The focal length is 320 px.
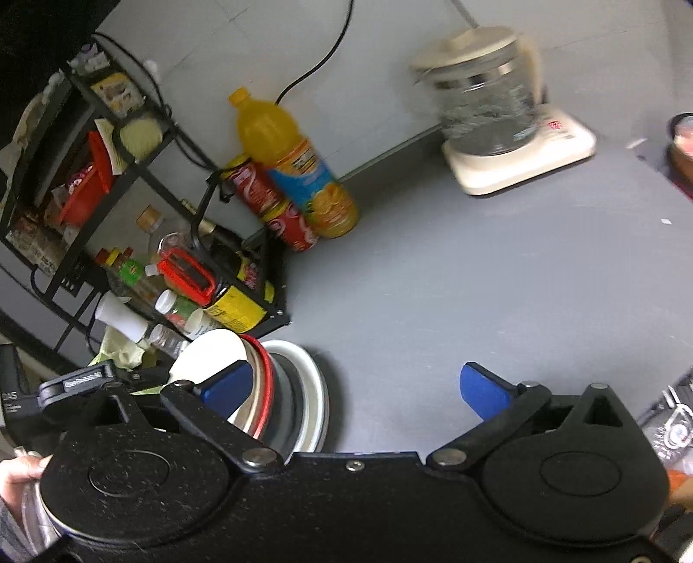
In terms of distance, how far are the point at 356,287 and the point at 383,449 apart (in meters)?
0.22

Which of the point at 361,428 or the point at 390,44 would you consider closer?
the point at 361,428

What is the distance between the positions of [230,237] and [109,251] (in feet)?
0.95

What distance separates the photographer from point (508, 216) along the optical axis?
14.38 inches

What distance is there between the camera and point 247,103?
35.9cm

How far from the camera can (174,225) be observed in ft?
1.25

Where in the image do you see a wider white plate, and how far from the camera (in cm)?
(314, 390), 34.0 cm

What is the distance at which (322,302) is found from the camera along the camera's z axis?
45.4 cm

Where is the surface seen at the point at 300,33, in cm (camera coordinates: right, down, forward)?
(-7.5, -34.9, 34.1)

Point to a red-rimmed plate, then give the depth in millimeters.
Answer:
(265, 390), 298 millimeters

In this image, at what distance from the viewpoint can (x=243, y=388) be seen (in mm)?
116

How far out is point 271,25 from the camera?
1.066ft

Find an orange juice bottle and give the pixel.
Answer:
[299, 169]

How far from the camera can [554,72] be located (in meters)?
0.39

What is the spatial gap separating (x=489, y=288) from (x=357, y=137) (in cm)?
31.6

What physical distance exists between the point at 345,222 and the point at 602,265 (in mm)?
370

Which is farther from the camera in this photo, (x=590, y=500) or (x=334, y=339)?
(x=334, y=339)

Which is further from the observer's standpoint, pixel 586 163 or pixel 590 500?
pixel 586 163

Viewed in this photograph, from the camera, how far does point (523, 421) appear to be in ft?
0.22

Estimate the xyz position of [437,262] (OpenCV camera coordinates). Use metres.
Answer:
(0.102, -0.027, 0.387)
